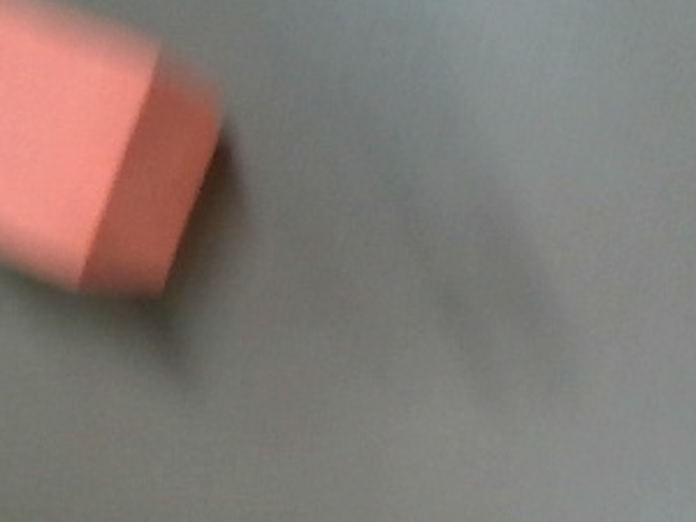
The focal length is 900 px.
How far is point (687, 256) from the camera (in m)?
0.281
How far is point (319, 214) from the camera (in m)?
0.288
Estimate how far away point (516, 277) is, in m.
0.285
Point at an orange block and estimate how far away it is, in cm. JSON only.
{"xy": [49, 142], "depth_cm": 23.2}
